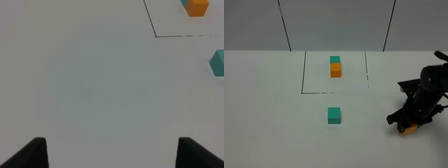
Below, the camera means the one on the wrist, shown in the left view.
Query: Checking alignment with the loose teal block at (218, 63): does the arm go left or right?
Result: right
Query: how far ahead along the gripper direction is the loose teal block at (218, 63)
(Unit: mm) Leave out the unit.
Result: 323
